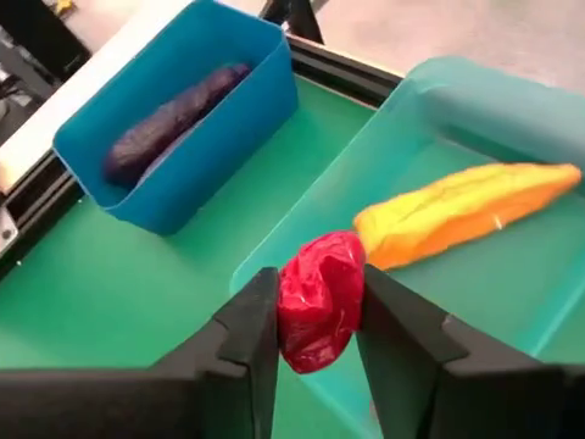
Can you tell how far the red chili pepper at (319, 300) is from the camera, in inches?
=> 4 in
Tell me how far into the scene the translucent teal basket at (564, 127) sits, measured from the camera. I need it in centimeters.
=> 22 cm
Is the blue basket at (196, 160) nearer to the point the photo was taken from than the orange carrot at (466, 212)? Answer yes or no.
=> no
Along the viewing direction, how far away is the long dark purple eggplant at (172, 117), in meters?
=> 0.34 m
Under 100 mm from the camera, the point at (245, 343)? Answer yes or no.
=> yes
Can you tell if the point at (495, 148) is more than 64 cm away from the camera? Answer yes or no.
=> no
